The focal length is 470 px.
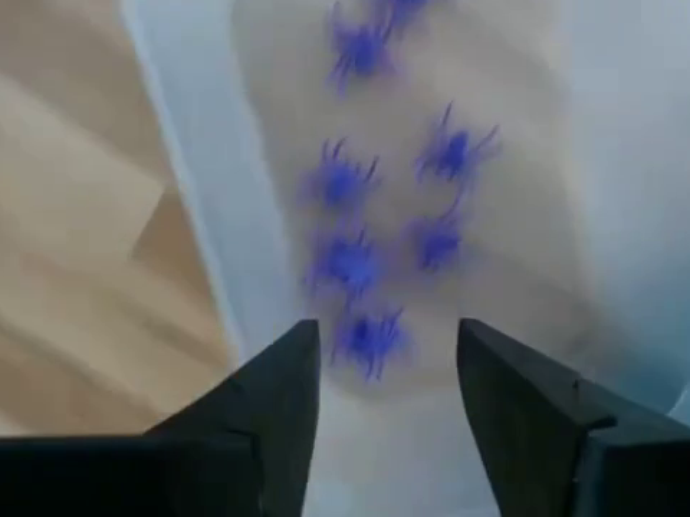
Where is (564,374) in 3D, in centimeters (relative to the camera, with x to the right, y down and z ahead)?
(3.6, 1.9, 7.6)

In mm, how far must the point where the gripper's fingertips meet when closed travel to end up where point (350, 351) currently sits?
88

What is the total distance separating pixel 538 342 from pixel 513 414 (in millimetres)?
122

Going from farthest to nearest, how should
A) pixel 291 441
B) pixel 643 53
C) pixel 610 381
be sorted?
pixel 610 381 → pixel 643 53 → pixel 291 441

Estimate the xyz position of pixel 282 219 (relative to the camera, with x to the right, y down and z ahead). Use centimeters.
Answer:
(-2.4, -1.6, 18.3)

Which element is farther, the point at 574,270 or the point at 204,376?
the point at 204,376

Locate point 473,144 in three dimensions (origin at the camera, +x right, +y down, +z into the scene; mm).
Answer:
(48, -43, 172)

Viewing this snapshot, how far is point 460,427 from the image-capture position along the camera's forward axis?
0.20 meters

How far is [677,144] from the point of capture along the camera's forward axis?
0.556ft

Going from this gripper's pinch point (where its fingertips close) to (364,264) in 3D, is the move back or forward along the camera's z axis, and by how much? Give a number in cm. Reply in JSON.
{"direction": "forward", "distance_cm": 7.6}

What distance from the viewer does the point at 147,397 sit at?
8.03 inches

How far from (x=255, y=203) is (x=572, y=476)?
0.15m

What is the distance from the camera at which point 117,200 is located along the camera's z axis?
186 mm

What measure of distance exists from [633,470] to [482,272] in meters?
0.14

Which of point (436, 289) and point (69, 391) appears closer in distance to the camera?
point (436, 289)

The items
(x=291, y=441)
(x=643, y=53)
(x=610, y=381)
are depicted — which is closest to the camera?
(x=291, y=441)

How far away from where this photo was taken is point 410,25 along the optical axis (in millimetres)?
165

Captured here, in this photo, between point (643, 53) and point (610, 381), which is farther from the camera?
point (610, 381)

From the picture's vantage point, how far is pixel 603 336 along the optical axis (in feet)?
0.60

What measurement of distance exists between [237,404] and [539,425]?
44mm

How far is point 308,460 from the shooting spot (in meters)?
0.09

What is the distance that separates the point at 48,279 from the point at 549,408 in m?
0.20

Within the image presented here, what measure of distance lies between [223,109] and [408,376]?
5.10 inches

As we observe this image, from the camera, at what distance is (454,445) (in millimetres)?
200

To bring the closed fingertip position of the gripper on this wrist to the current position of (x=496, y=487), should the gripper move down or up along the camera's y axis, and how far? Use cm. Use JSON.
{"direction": "down", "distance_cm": 2.3}

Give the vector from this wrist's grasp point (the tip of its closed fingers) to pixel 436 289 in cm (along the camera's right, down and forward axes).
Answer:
(2.4, -0.6, 7.6)

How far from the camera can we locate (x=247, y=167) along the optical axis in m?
0.18
